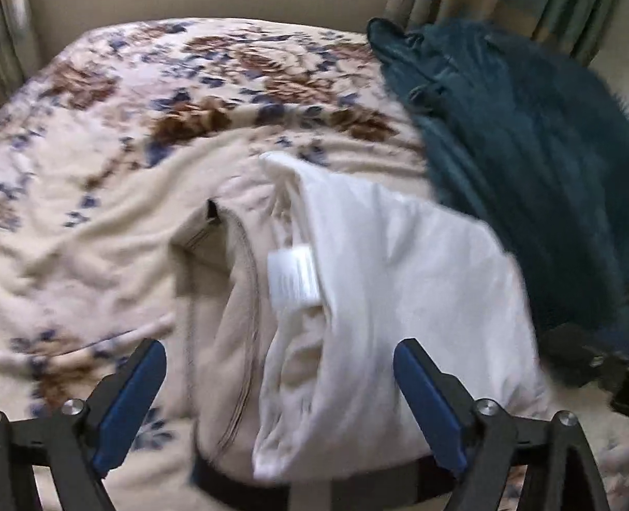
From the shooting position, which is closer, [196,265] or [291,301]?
[291,301]

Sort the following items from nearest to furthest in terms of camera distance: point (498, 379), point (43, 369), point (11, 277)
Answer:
point (498, 379)
point (43, 369)
point (11, 277)

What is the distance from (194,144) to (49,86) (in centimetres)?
59.5

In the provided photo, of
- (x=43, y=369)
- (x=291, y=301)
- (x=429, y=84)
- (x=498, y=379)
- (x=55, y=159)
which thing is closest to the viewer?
(x=291, y=301)

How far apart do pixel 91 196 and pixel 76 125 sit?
0.777ft

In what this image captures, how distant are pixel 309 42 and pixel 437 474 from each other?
0.963 meters

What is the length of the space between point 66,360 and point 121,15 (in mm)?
1401

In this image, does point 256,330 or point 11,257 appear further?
point 11,257

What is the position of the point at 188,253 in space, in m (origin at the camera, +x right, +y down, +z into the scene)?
(-0.080, -0.001, 0.189)

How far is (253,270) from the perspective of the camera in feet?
0.484

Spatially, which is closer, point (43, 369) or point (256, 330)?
point (256, 330)

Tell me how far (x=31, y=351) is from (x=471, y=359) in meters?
0.448

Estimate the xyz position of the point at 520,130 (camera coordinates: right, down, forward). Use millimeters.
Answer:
(388, -225, 461)

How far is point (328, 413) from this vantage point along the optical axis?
0.119 metres

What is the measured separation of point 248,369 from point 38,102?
0.873 metres

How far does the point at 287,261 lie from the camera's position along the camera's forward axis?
14.1 centimetres

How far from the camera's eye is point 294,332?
0.430 ft

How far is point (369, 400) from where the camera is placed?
12.9 cm

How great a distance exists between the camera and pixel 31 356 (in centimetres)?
25.4

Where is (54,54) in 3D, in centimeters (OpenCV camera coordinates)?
(-126.5, -103.2, 92.8)

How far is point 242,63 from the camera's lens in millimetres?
634

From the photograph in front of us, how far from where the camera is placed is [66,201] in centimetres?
37.3

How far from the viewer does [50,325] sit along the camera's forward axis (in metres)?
0.281
